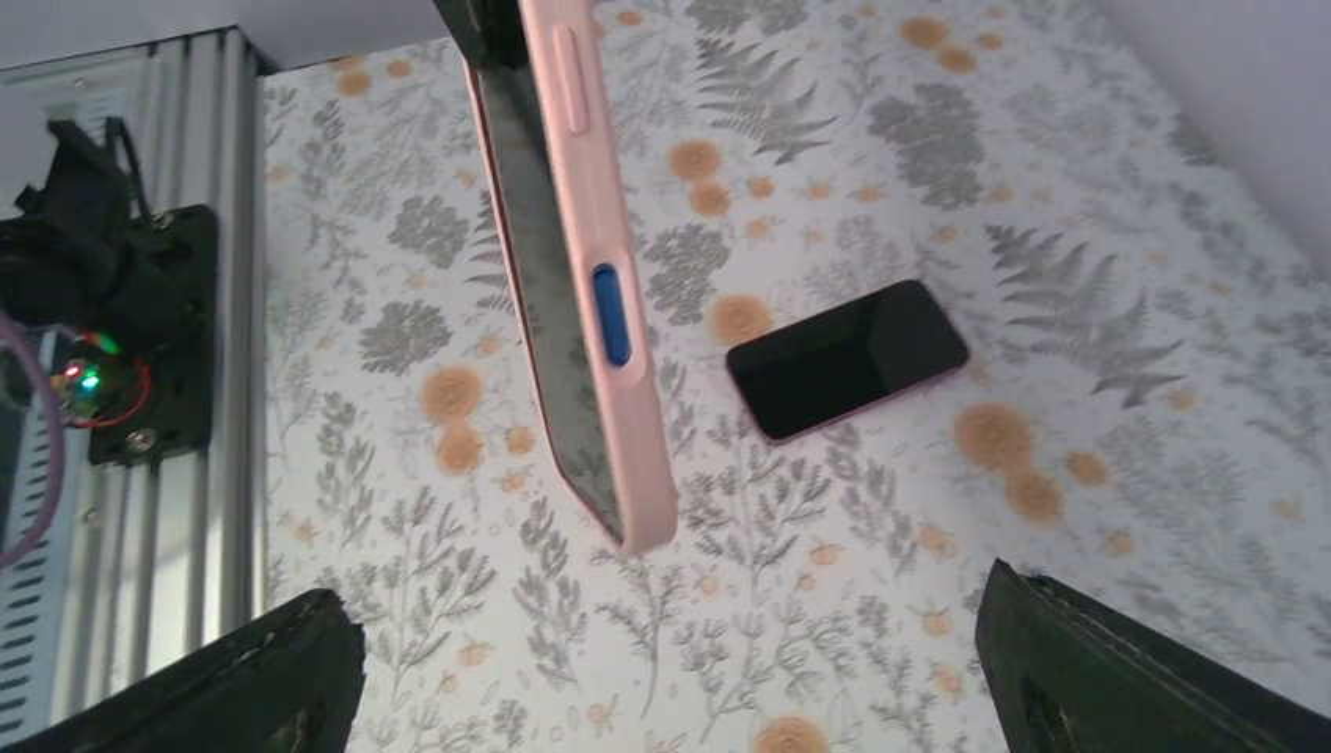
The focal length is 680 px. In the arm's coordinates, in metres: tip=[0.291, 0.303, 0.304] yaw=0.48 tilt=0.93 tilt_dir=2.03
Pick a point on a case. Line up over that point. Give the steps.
Case: pixel (605, 361)
Spot straight below the gripper: (677, 704)
Gap right in the image ≈ -0.013 m
Gap up in the image ≈ 0.045 m
Image right, in the arm's axes = (cos(yaw), sin(yaw)) = (cos(0.48), sin(0.48)) = (0.887, 0.462)
Image up, in the arm's axes = (-sin(yaw), cos(yaw)) = (-0.462, 0.887)
Move = gap right * image right + gap up * image up = -0.013 * (0.887, 0.462) + 0.045 * (-0.462, 0.887) = (-0.032, 0.034) m
Target = tip + move = (0.291, 0.303) + (-0.032, 0.034) = (0.259, 0.337) m
Distance to move = sqrt((-0.032)^2 + 0.034^2) = 0.047 m
Already lined up (within 0.02 m)? 0.047 >= 0.02, so no
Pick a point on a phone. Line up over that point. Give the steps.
Phone: pixel (849, 358)
Spot straight below the gripper: (677, 704)
Gap right in the image ≈ 0.110 m
Gap up in the image ≈ 0.201 m
Image right, in the arm's axes = (cos(yaw), sin(yaw)) = (cos(0.48), sin(0.48)) = (0.887, 0.462)
Image up, in the arm's axes = (-sin(yaw), cos(yaw)) = (-0.462, 0.887)
Move = gap right * image right + gap up * image up = 0.110 * (0.887, 0.462) + 0.201 * (-0.462, 0.887) = (0.005, 0.229) m
Target = tip + move = (0.291, 0.303) + (0.005, 0.229) = (0.296, 0.532) m
Distance to move = sqrt(0.005^2 + 0.229^2) = 0.229 m
Already lined up (within 0.02 m)? 0.229 >= 0.02, so no
